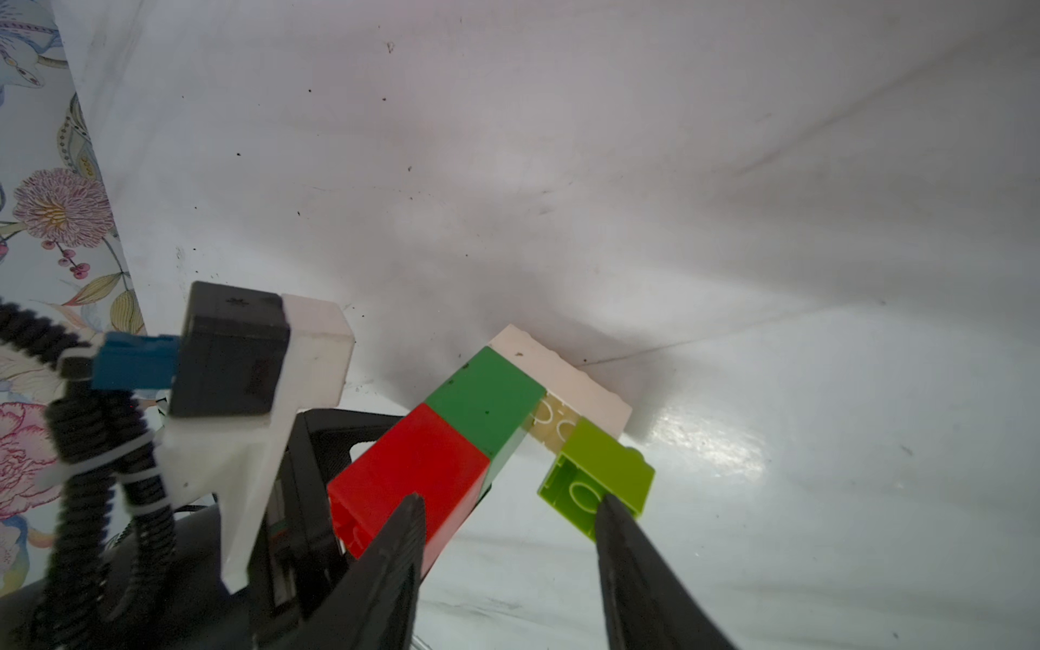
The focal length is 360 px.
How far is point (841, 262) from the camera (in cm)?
11.2
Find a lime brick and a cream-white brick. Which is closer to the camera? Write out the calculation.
Lime brick: pixel (605, 467), depth ≈ 13.2 cm
Cream-white brick: pixel (561, 372), depth ≈ 16.1 cm
Compare the depths: 13.2 < 16.1
Answer: lime brick
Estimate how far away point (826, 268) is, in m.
0.114
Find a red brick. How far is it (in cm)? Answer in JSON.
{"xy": [410, 472], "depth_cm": 12.6}
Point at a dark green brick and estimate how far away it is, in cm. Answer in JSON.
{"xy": [483, 396], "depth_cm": 14.6}
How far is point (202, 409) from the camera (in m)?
0.105
